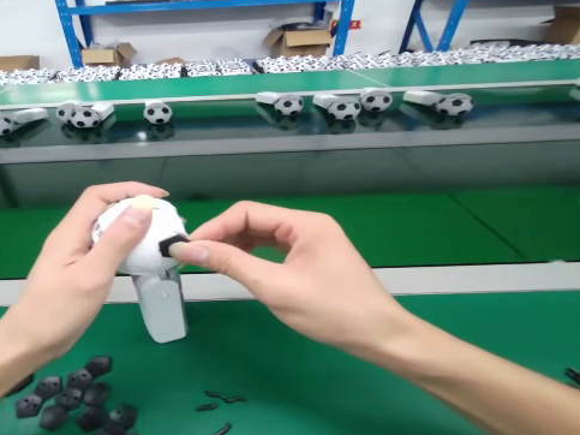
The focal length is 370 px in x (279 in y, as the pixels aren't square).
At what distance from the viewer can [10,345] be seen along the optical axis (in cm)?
16.6

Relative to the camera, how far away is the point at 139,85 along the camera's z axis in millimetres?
2137

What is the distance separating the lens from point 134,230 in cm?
18.7

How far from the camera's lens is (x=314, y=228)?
0.701 feet

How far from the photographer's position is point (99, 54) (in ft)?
6.924

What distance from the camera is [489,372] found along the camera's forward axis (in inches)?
8.19
